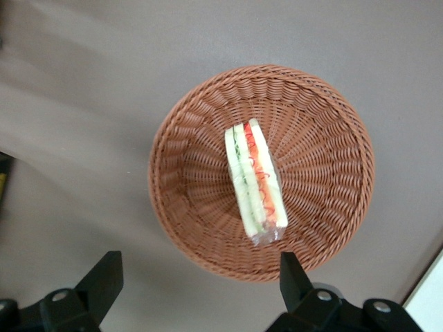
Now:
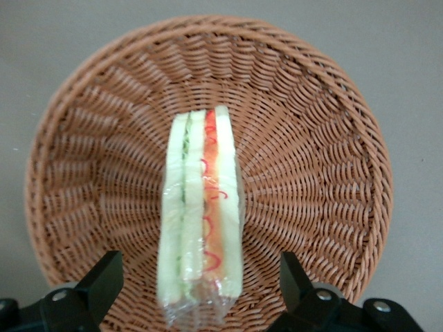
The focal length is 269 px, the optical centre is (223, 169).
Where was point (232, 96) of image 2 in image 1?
[257, 109]
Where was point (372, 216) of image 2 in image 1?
[362, 167]
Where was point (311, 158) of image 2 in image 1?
[317, 136]
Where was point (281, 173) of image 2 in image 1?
[299, 151]
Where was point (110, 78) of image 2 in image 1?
[183, 119]
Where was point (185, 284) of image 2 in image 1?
[259, 224]
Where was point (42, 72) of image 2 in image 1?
[133, 121]
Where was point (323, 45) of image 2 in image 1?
[312, 57]
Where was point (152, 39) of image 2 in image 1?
[204, 92]
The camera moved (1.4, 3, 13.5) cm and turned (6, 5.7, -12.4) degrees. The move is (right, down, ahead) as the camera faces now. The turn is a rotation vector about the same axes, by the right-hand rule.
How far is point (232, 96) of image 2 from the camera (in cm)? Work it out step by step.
Same point in image 1: (257, 109)
Lens distortion: small
With the camera's turn undone = (257, 109) rotated by (-6, -5.7, 12.4) degrees = (239, 144)
Disparity in y = 144 − 96 = 48 px
Pixels from centre = 144 − 169 = -25 px
Depth = (focal length × move down − pixels from centre × move ahead) / disparity = (269 × 3 − (-25) × 13.5) / 48 = (807 − (-337.5)) / 48 = 1144.5 / 48 = 23.8 cm
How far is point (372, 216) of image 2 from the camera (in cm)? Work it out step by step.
Same point in image 1: (362, 167)
Lens distortion: small
With the camera's turn undone = (362, 167) rotated by (-6, -5.7, 12.4) degrees = (325, 221)
Disparity in x = 325 − 372 = -47 px
Pixels from centre = 325 − 223 = 102 px
Depth = (focal length × move right − pixels from centre × move ahead) / disparity = (269 × 1.4 − 102 × 13.5) / (-47) = (376.6 − 1377) / (-47) = -1000.4 / (-47) = 21.3 cm
